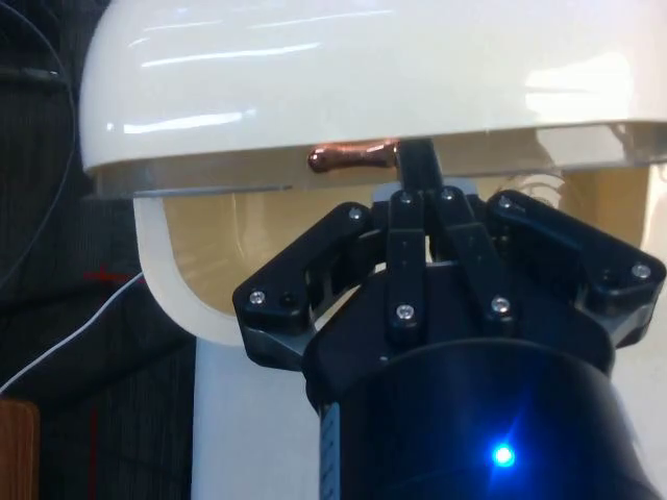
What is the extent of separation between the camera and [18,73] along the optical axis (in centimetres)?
141.6

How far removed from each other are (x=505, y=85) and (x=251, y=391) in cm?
42.0

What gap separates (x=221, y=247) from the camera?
507mm

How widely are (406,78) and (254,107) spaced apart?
0.197 feet

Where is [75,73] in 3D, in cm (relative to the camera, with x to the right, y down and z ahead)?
(-58.4, -42.3, 143.9)

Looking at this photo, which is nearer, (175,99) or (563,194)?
(175,99)

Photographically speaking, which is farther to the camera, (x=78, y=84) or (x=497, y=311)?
(x=78, y=84)

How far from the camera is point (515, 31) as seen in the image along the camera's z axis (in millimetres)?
236

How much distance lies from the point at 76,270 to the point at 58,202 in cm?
16.1

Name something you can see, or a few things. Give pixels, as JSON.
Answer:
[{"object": "copper handle", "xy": [353, 156]}]

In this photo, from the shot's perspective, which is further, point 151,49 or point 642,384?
point 642,384

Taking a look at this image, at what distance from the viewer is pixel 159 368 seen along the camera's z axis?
1.48m

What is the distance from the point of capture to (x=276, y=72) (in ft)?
0.81

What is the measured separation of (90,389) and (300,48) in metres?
0.65

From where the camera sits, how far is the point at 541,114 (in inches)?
9.34

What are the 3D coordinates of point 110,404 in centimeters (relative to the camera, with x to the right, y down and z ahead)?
(-53.3, 34.1, 151.6)

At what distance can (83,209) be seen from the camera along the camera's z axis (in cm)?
146.5

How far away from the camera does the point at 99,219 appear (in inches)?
57.46
